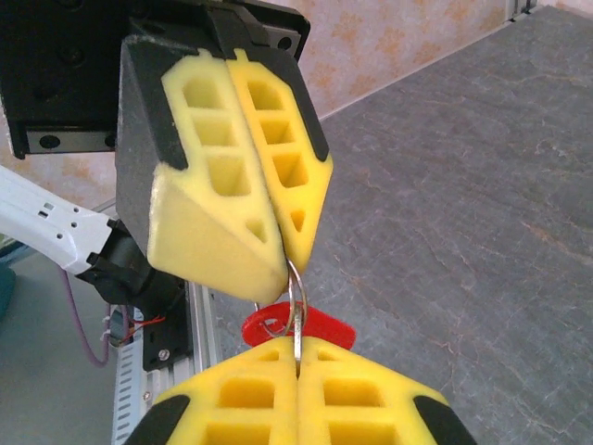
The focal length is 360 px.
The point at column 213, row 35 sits 10.4 cm from the camera.
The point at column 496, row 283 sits 37.7 cm from the camera.
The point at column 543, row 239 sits 38.7 cm from the camera.
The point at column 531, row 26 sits 61.2 cm from the camera.
